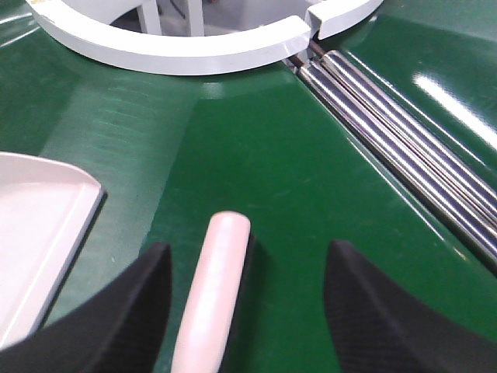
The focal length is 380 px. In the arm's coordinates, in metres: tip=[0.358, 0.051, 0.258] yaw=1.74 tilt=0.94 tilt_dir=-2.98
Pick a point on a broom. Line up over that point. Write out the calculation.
Broom: at (213, 294)
Going straight down, the gripper lands at: (240, 365)
Gap right in the picture ≈ -0.024 m
Gap up in the picture ≈ 0.044 m
Picture right, in the arm's axes = (cos(yaw), sin(yaw)) = (cos(1.74), sin(1.74)) = (-0.168, 0.986)
Picture up, in the arm's axes = (-sin(yaw), cos(yaw)) = (-0.986, -0.168)
Move = gap right * picture right + gap up * picture up = -0.024 * (-0.168, 0.986) + 0.044 * (-0.986, -0.168) = (-0.039, -0.031) m
New position = tip + move = (0.358, 0.051) + (-0.039, -0.031) = (0.319, 0.020) m
Distance to move = sqrt((-0.039)^2 + (-0.031)^2) = 0.050 m
Lined up before the move (within 0.02 m)? 0.050 >= 0.02, so no
